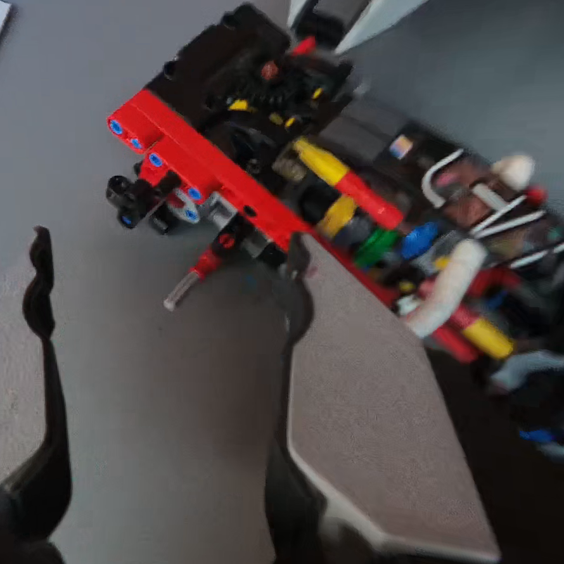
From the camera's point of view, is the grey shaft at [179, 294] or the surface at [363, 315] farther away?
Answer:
the grey shaft at [179, 294]
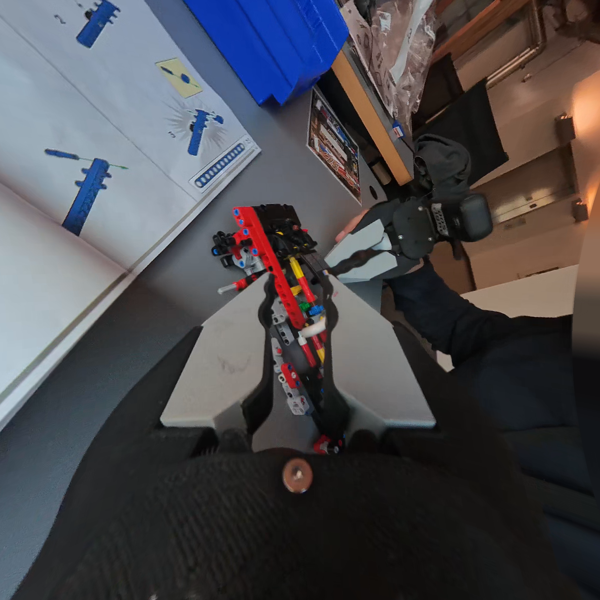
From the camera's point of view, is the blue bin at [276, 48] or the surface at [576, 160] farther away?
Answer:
the surface at [576, 160]
